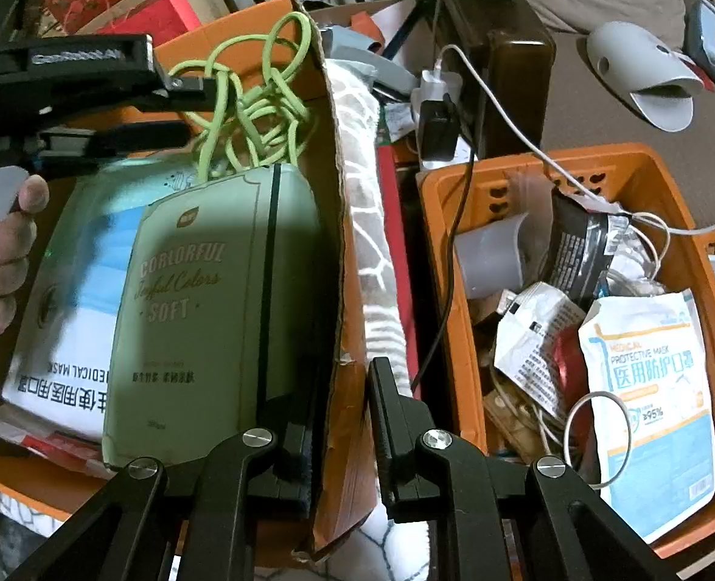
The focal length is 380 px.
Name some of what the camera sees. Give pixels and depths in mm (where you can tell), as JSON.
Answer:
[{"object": "patterned white cloth", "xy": [375, 243]}, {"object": "box", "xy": [343, 353], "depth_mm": 97}, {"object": "green cord", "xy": [258, 97]}, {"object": "green pack marked SOFT", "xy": [203, 304], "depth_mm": 119}, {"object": "medical mask pack", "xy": [63, 328], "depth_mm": 186}, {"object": "sofa", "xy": [593, 117], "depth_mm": 426}]

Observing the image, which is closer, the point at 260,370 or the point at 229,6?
the point at 260,370

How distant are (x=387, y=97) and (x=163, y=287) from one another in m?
0.51

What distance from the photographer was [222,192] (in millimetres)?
138

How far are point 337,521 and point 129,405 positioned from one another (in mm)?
82

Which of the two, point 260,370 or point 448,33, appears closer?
point 260,370

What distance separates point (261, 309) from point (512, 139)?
0.39 meters

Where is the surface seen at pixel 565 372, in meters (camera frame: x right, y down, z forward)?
(0.135, 0.055, 0.214)

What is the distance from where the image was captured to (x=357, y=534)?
0.492 feet

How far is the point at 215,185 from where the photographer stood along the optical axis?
0.463 ft

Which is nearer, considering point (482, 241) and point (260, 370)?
point (260, 370)

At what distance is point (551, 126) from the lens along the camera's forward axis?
1.413 feet

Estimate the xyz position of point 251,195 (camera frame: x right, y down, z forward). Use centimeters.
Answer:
(-4.0, -3.5, 13.4)

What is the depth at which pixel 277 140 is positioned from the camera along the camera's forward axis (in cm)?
22.0

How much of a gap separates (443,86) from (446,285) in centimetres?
29.0

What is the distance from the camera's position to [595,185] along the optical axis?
29.7 centimetres

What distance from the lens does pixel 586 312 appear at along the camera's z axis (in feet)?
0.80

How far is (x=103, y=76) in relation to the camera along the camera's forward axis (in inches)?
3.77
